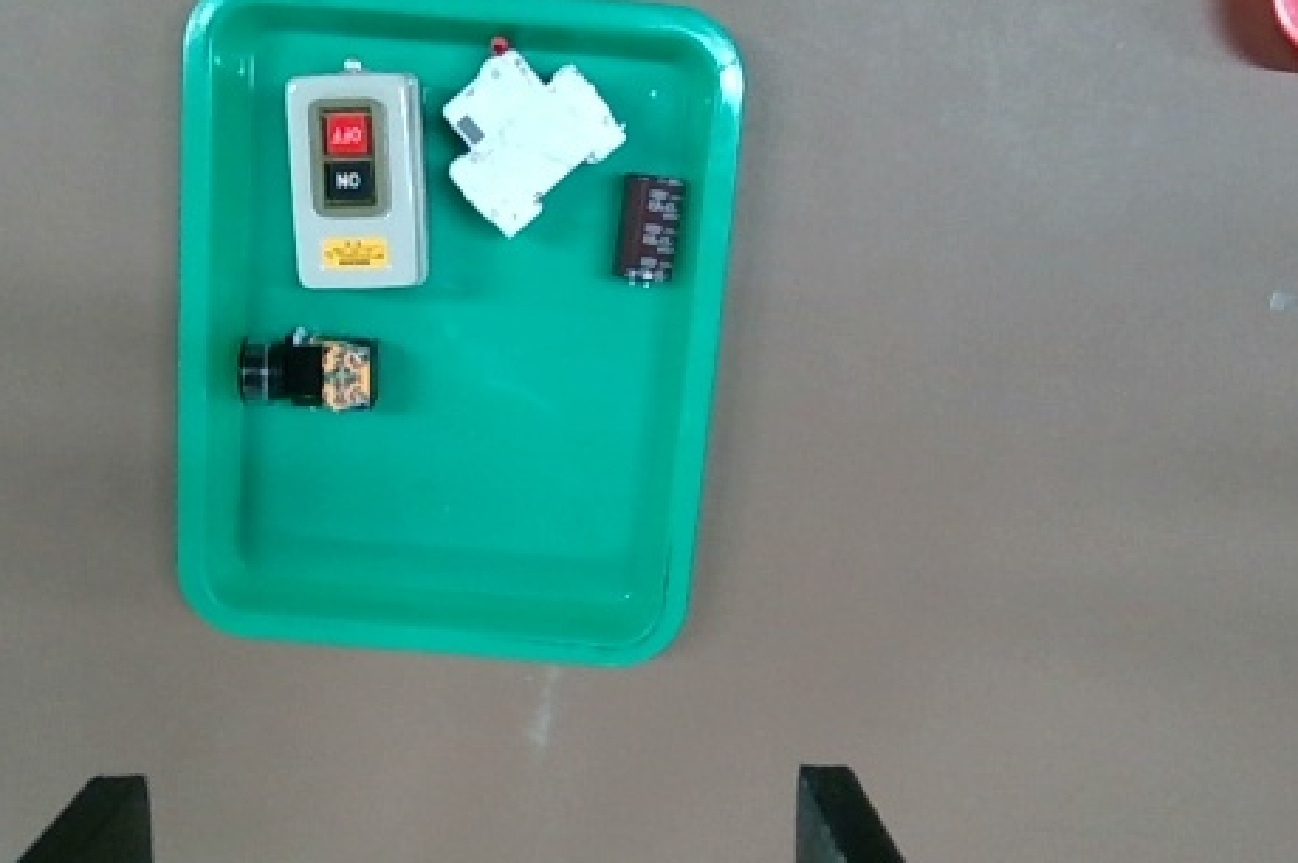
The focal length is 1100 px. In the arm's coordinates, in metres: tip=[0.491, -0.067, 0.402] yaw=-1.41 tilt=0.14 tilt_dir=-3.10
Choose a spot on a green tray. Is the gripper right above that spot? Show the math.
Green tray: at (503, 509)
Going straight down, the gripper lands at: (540, 318)
Gap right in the image: about -0.022 m
Gap up in the image: about -0.102 m
Image right, in the arm's axes = (cos(yaw), sin(yaw)) = (cos(-1.41), sin(-1.41)) = (0.160, -0.987)
Image up, in the arm's axes = (-sin(yaw), cos(yaw)) = (0.987, 0.160)
Move = gap right * image right + gap up * image up = -0.022 * (0.160, -0.987) + (-0.102) * (0.987, 0.160) = (-0.104, 0.005) m
Goal = tip + move = (0.491, -0.067) + (-0.104, 0.005) = (0.387, -0.062) m
Length of the move = sqrt((-0.104)^2 + 0.005^2) = 0.104 m
Lined up (within 0.02 m)? 0.104 >= 0.02, so no
